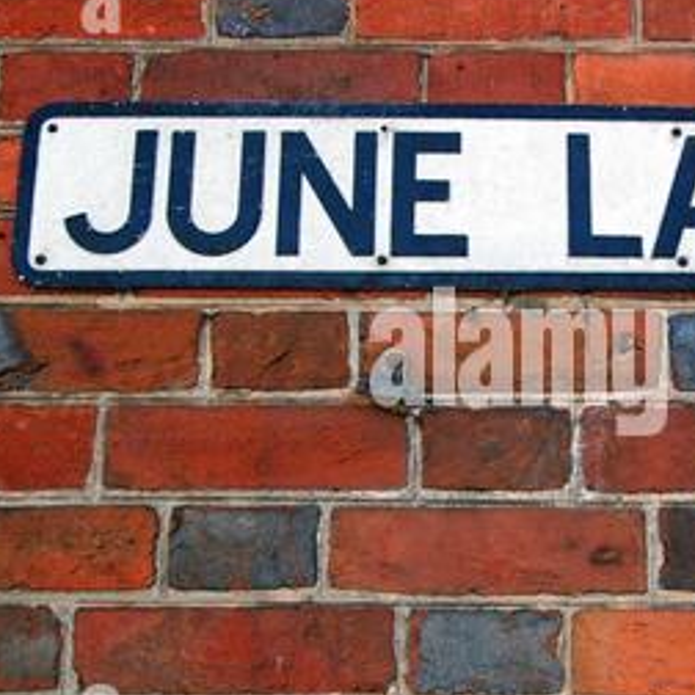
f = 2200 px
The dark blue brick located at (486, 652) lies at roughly 154 cm from the camera.
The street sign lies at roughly 163 cm from the camera.
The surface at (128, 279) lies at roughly 161 cm from the camera.
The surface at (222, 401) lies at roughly 159 cm from the camera.
